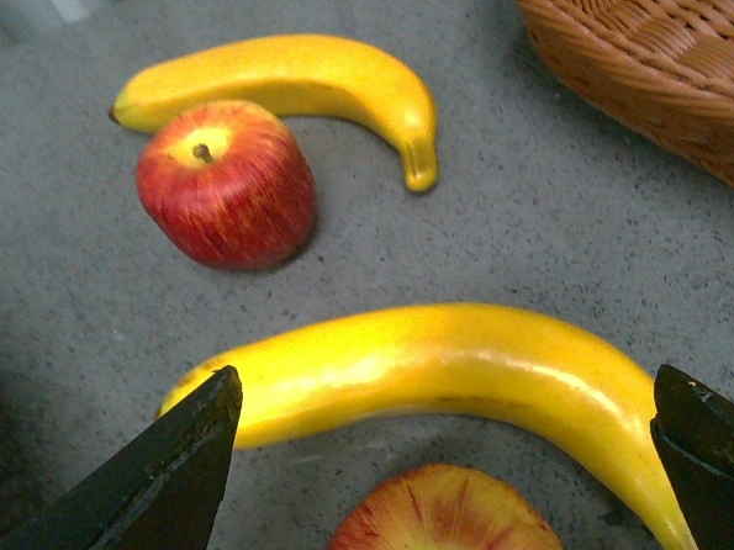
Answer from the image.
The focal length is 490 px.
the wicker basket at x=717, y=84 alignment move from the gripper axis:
117 mm to the right and 38 mm up
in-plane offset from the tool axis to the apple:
72 mm to the left and 6 mm up
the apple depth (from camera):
184 mm
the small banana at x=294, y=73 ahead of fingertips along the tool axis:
204 mm
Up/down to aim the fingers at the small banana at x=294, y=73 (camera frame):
Up
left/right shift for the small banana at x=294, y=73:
62 mm to the left
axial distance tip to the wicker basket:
122 mm
